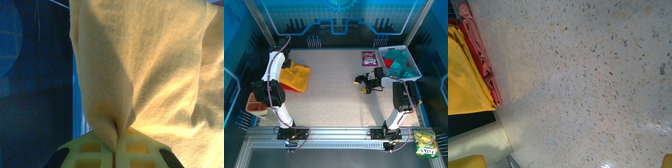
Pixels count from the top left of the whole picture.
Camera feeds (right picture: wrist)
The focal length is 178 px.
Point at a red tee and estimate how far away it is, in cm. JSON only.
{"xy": [479, 65], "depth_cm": 42.0}
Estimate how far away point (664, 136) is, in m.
0.100
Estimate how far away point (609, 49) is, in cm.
10.9
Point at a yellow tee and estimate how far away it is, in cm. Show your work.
Position in the image: (452, 78)
Edge pixels: (452, 25), (460, 113)
Apparent size = √((460 − 452)² + (113 − 25)²) = 88 px
True size ≈ 21.6 cm
Depth = focal length × true size ÷ apparent size = 178 × 21.6 ÷ 88 = 43.7 cm
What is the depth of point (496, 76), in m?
0.416
